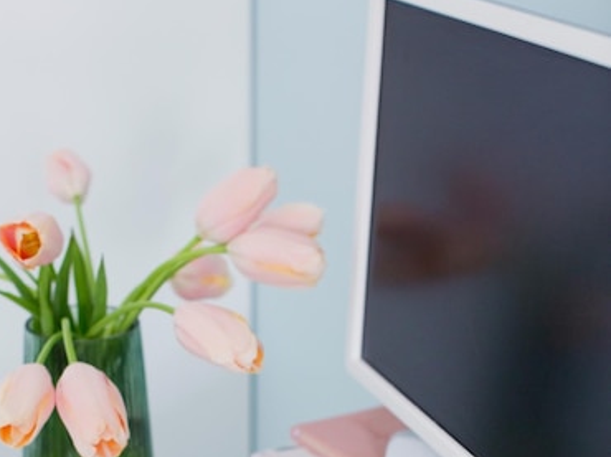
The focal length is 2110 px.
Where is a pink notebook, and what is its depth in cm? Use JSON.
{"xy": [350, 441], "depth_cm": 196.7}
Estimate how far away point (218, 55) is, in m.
2.420
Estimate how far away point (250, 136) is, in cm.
248.9
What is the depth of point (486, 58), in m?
1.617
